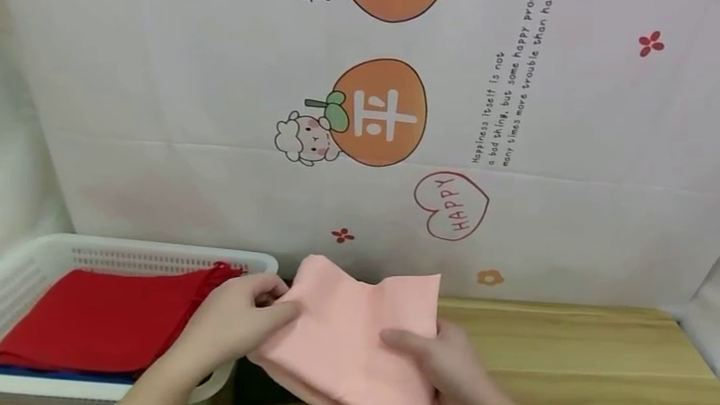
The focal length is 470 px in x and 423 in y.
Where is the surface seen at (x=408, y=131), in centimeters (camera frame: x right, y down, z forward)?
(6.5, -10.5, 62.0)

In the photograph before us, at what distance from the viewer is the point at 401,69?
571 millimetres

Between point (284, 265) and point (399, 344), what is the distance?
0.316 meters

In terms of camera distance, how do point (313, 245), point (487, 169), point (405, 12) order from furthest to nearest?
point (313, 245)
point (487, 169)
point (405, 12)

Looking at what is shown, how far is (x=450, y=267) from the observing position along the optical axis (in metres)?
0.764

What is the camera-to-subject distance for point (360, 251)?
2.477 ft

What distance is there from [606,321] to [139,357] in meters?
0.701

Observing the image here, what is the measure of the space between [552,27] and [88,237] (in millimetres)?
713

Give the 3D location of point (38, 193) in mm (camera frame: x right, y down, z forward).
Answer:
(-447, -15, 730)

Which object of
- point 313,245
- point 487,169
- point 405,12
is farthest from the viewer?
point 313,245

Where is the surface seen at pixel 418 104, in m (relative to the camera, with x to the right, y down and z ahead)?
(0.076, -0.139, 0.597)

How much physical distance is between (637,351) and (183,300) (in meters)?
0.677

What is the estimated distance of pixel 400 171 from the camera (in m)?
0.657

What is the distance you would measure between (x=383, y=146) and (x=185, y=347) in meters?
0.347

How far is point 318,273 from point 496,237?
286 mm

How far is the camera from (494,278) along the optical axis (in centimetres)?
76.7

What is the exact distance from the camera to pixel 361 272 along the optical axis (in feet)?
2.581

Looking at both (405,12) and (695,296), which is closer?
(405,12)

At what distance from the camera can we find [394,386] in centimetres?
51.2

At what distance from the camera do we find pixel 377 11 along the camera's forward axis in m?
0.532

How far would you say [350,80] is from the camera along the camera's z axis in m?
0.582

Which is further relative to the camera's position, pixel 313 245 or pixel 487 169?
pixel 313 245

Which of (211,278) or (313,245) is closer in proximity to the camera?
(211,278)
